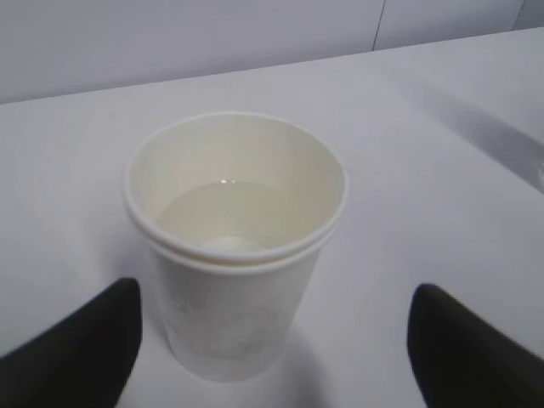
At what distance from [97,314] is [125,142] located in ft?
0.721

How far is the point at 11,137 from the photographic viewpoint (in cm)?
27.8

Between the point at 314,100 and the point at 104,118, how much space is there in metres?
0.174

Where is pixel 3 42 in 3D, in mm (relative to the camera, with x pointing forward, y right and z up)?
(294, -187, 104)

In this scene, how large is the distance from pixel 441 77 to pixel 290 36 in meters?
0.165

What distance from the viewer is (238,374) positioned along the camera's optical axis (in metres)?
0.163

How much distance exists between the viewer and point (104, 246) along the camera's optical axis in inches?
8.42

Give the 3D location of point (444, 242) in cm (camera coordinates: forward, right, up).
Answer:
(24.4, 10.0, -3.0)

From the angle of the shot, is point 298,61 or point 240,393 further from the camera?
point 298,61

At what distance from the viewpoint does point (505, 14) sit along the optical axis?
62.7 centimetres

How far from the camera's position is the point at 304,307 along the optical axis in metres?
0.197

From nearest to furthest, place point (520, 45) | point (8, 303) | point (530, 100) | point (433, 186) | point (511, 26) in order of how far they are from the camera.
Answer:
point (8, 303), point (433, 186), point (530, 100), point (520, 45), point (511, 26)

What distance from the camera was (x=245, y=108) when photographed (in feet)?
1.130

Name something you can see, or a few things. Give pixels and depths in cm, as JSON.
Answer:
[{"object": "cup", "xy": [234, 256], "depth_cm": 11.5}]

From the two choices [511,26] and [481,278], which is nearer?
[481,278]

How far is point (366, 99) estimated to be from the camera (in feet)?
1.255

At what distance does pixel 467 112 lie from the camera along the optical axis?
0.384m

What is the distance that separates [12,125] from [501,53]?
535 millimetres
